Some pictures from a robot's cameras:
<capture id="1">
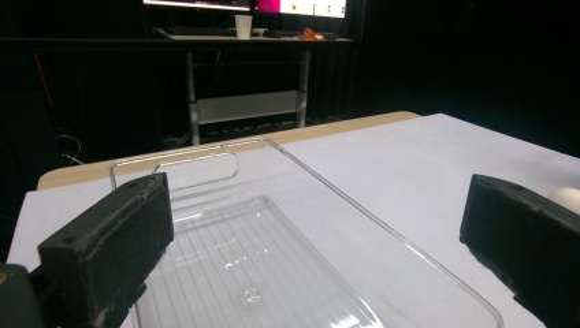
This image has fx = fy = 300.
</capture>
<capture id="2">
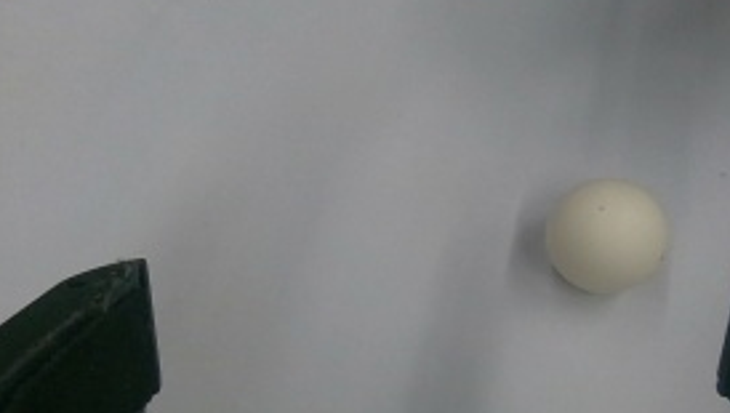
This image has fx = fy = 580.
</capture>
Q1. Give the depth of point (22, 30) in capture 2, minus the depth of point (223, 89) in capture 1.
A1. -63.2 in

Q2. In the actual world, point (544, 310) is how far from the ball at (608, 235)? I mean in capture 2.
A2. 1.6 in

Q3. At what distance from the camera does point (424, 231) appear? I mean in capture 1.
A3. 12.8 in

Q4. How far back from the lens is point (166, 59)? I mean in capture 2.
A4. 11.3 in

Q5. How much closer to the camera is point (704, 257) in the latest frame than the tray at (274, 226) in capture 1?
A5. 4.0 in

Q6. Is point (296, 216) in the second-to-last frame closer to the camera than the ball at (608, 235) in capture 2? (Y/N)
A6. N

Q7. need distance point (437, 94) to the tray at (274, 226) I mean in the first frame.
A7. 40.1 in

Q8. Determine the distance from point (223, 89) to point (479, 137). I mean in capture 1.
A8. 62.9 in

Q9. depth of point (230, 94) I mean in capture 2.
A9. 10.7 in

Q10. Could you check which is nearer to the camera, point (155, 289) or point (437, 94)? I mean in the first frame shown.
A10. Point (155, 289)

